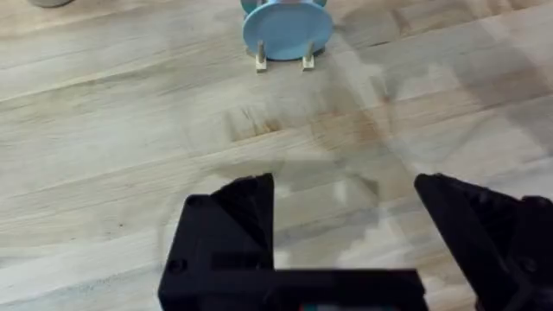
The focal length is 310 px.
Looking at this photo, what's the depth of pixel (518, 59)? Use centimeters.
Somewhere near 47.2 cm.
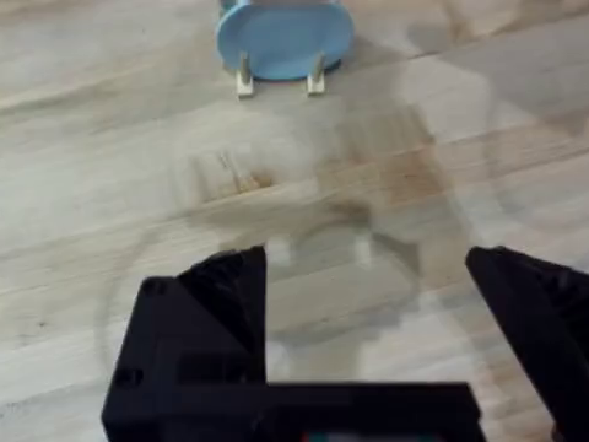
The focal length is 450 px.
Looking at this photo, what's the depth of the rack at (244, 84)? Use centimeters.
Somewhere near 43.0 cm.
